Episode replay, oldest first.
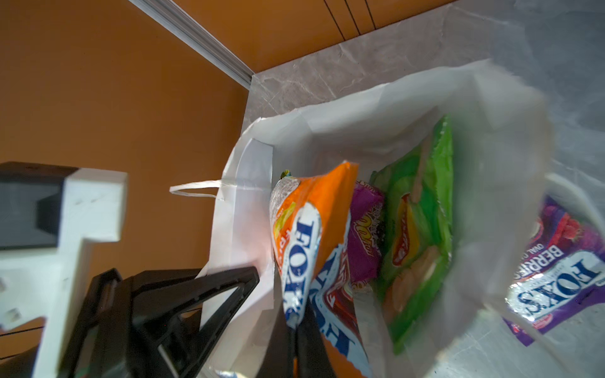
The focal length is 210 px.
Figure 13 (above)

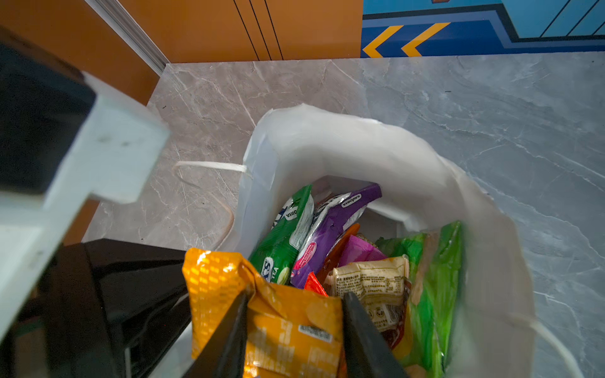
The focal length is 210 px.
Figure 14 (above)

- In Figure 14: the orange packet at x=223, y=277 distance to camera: 8.9 centimeters.
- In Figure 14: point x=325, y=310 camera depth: 8.5 centimeters.
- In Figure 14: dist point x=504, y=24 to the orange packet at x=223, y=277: 60.2 centimeters.
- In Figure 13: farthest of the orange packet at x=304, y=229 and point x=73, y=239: Point x=73, y=239.
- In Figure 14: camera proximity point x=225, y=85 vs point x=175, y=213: Point x=175, y=213.
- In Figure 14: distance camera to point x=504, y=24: 39.2 centimeters.
